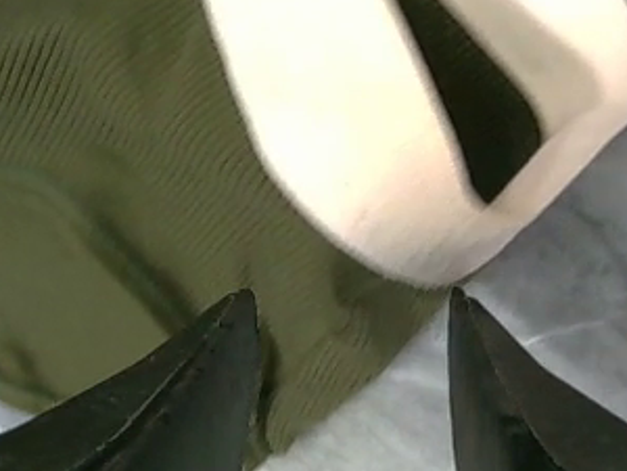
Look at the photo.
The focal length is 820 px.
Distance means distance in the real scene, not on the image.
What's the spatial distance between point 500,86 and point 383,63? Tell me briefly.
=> Point 500,86 and point 383,63 sit about 2.5 centimeters from each other.
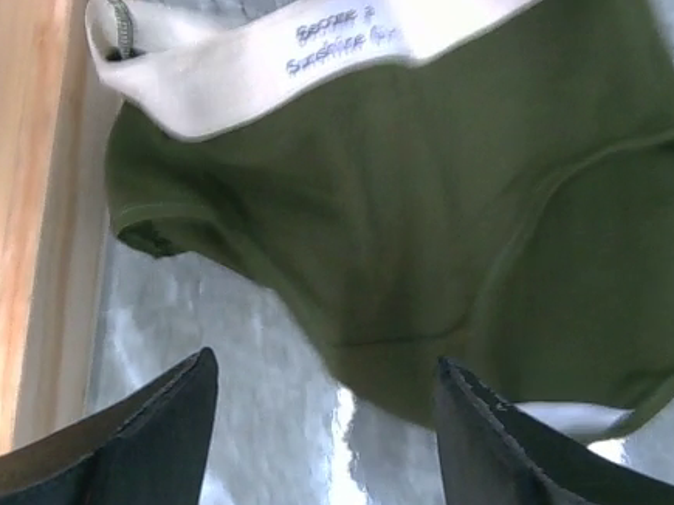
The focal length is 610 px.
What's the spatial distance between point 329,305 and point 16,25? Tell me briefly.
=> Point 329,305 and point 16,25 sit about 22.7 centimeters from each other.
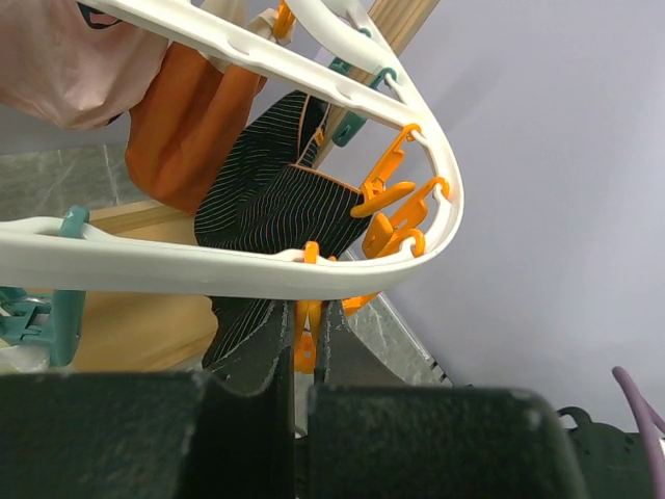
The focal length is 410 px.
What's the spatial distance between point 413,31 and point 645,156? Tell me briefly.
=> Point 413,31 and point 645,156 sit about 39.1 centimeters from each other.
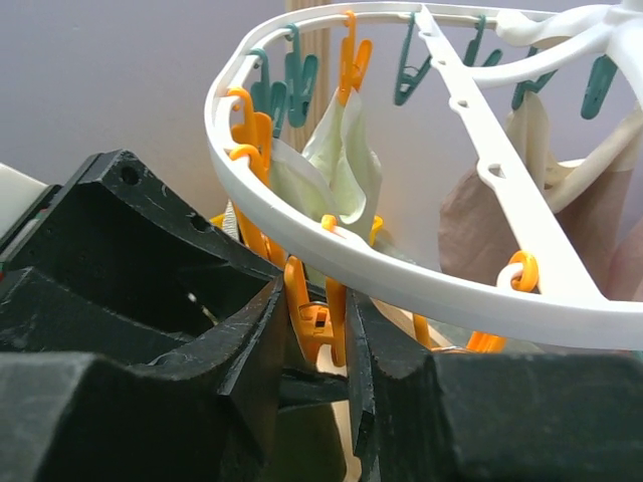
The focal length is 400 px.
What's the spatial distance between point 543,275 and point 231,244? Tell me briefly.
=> Point 543,275 and point 231,244 sit about 11.6 centimeters from each other.
